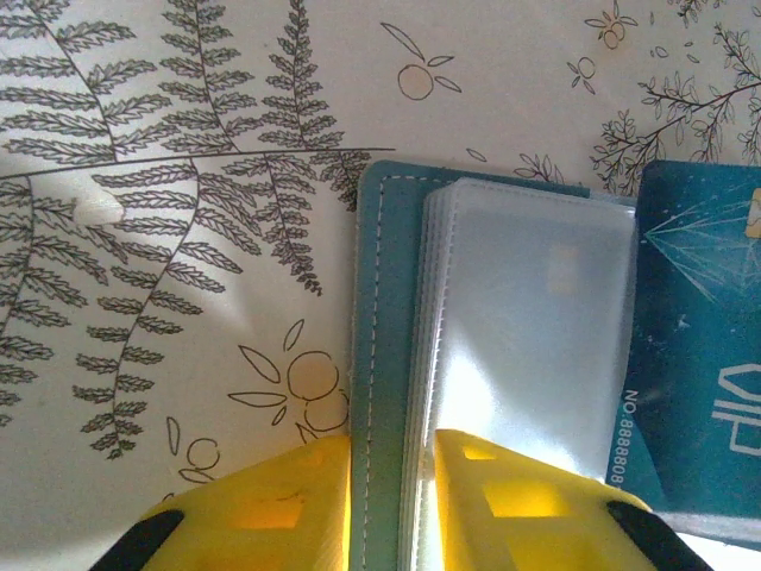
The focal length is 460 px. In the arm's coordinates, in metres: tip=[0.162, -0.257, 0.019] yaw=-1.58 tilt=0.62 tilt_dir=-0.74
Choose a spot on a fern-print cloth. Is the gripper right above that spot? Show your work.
Fern-print cloth: pixel (188, 142)
Where the gripper would land: (387, 451)
Error right in the picture ~ -0.038 m
Error up in the picture ~ 0.061 m
Picture right, in the arm's axes = (cos(yaw), sin(yaw)) = (cos(-1.58), sin(-1.58)) = (-0.009, -1.000)
Picture up, in the arm's axes = (-sin(yaw), cos(yaw)) = (1.000, -0.009)
Move = error right * picture right + error up * picture up = -0.038 * (-0.009, -1.000) + 0.061 * (1.000, -0.009) = (0.061, 0.037) m
Goal = tip + move = (0.162, -0.257) + (0.061, 0.037) = (0.223, -0.220) m
Length of the move = sqrt(0.061**2 + 0.037**2) = 0.071 m
Lined up (within 0.02 m)? 0.071 >= 0.02, so no
